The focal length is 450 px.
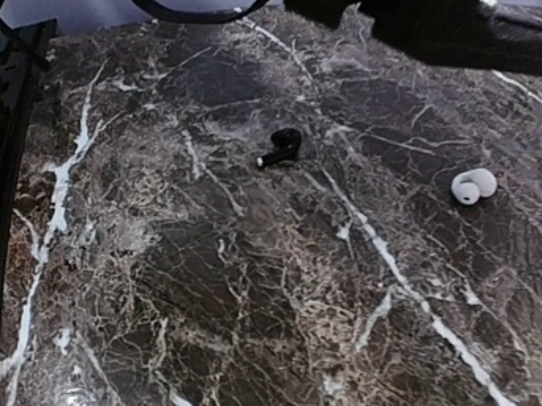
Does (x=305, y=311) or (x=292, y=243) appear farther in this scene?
(x=292, y=243)

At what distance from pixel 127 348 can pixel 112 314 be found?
19 millimetres

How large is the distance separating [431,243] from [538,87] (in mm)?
240

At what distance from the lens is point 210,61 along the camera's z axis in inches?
13.71

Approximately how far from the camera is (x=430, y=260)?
0.701 ft

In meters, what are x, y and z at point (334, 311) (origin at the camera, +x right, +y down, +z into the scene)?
(0.028, 0.047, 0.193)

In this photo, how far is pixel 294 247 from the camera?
0.713ft

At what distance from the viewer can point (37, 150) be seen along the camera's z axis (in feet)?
0.874

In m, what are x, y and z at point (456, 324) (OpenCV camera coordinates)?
(0.084, 0.054, 0.188)

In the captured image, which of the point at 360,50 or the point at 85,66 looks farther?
the point at 360,50

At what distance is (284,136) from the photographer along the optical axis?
26.1 cm

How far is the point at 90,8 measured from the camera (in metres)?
0.433

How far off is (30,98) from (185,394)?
26.3 centimetres

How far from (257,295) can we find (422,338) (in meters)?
0.076

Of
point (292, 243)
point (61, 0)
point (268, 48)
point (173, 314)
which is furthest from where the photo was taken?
point (61, 0)

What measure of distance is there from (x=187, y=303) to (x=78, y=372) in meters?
0.057

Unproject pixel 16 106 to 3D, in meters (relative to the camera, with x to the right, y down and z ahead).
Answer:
(-0.187, -0.073, 0.293)

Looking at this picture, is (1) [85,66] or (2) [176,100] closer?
(2) [176,100]

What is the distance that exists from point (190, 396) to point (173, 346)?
0.079ft

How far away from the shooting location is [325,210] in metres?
0.236

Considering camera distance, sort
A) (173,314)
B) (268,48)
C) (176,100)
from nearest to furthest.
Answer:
(173,314), (176,100), (268,48)

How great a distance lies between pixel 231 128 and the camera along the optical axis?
284 millimetres

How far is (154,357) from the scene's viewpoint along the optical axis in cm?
17.4
